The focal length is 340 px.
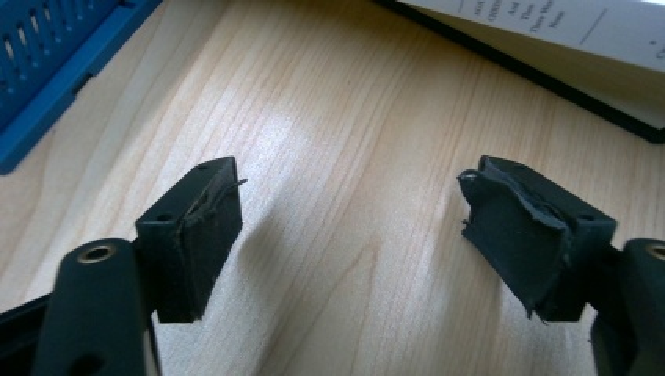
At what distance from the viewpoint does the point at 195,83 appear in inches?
5.30

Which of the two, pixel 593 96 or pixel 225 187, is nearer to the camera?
pixel 225 187

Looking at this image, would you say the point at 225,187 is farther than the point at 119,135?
No

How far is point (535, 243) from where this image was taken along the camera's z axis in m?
0.073

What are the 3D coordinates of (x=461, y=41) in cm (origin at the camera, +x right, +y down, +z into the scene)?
(5.0, -5.7, 13.2)

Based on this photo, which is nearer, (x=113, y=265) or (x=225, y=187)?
(x=113, y=265)

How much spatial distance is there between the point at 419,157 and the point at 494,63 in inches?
2.01

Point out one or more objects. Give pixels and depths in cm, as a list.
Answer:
- blue rack [54,71]: 13.3 cm

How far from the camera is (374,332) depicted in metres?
0.096

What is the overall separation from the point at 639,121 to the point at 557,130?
0.025 metres

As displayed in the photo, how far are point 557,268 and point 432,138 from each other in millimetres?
61

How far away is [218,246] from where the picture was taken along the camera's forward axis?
80 millimetres

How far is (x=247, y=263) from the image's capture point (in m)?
0.106

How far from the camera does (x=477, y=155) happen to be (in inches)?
4.52

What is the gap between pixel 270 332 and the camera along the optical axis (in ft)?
0.320

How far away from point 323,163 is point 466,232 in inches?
2.01

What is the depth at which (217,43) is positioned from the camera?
142 mm

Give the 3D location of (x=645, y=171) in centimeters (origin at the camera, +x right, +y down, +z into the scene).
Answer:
(10.1, -0.5, 10.9)
